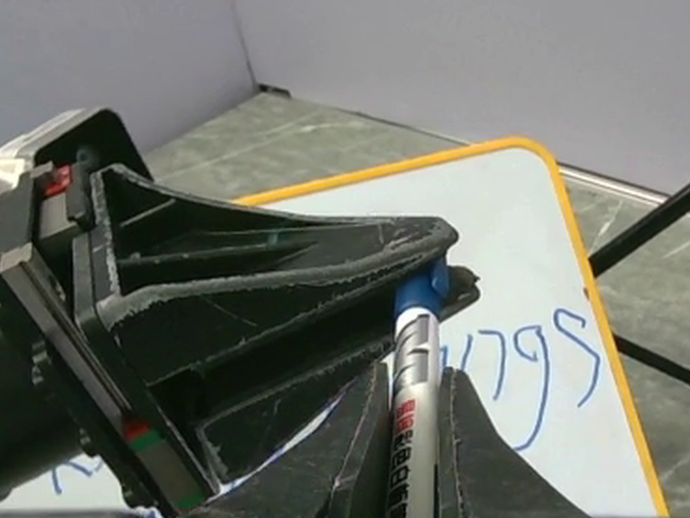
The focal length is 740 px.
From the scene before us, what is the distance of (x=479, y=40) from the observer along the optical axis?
775 millimetres

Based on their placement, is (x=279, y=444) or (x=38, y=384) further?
(x=279, y=444)

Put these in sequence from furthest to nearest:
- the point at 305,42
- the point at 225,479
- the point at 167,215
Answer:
the point at 305,42 → the point at 167,215 → the point at 225,479

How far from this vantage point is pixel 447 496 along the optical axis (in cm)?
8.4

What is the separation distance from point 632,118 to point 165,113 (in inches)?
23.07

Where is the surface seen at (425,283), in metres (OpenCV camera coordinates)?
(0.020, 0.006, 0.179)

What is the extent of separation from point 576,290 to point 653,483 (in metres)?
0.11

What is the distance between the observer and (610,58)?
680 millimetres

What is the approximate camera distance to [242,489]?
89mm

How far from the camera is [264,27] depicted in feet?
3.28

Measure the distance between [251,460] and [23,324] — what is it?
60mm

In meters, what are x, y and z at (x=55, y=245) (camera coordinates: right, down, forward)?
(-0.072, -0.003, 0.195)

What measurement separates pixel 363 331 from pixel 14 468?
9.4cm

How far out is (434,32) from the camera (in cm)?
81.0

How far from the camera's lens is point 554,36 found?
0.71 meters

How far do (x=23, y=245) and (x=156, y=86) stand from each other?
835 mm

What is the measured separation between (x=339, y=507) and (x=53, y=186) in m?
0.17

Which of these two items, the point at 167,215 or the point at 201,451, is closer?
the point at 201,451

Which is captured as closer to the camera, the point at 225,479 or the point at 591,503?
the point at 225,479

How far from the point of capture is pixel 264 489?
0.09m

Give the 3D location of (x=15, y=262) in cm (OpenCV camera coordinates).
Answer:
(-6.5, 0.1, 15.7)

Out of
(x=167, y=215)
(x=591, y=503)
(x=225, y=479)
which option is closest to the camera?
(x=225, y=479)

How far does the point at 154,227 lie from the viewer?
8.55 inches
